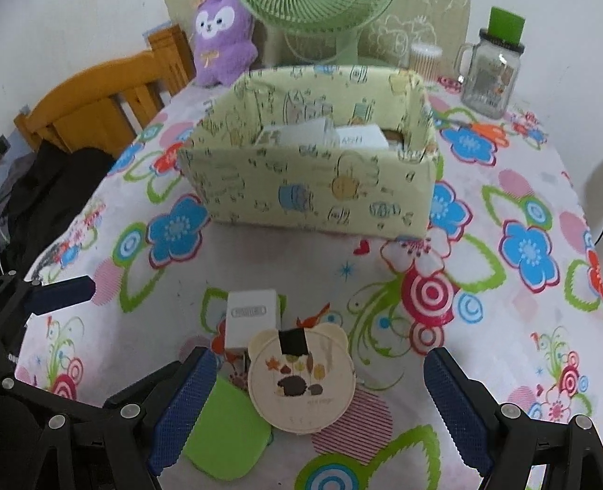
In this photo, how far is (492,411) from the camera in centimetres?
6.0

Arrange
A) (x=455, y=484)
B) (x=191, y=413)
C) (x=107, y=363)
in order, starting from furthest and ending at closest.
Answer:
(x=107, y=363) → (x=455, y=484) → (x=191, y=413)

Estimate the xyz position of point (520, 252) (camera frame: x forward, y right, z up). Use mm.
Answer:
(227, 216, -2)

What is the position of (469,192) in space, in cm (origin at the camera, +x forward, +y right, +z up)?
(27.4, 18.1, 6.1)

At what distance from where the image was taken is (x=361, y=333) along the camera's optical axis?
8.25 inches

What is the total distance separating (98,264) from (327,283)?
0.897 feet

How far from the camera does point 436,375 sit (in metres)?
0.091

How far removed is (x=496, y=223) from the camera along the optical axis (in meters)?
0.248

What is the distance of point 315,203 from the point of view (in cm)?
22.6

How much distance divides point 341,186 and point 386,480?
8.47 inches

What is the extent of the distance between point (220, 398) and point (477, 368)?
0.656 feet

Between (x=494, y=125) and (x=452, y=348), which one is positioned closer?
(x=452, y=348)

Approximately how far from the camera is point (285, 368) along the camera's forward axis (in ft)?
0.581

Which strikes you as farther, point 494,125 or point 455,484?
point 494,125

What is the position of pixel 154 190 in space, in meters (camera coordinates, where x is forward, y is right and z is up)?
(0.338, -0.191, 0.075)

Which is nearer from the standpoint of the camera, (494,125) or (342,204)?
(342,204)

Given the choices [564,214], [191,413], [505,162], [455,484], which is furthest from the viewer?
[505,162]

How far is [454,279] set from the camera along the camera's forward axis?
22.2cm

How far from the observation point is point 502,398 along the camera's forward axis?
16.0cm

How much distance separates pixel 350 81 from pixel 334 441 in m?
0.329

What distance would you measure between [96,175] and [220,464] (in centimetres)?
91.5

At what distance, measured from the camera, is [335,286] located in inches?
9.20

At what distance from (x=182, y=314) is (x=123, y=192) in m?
0.230
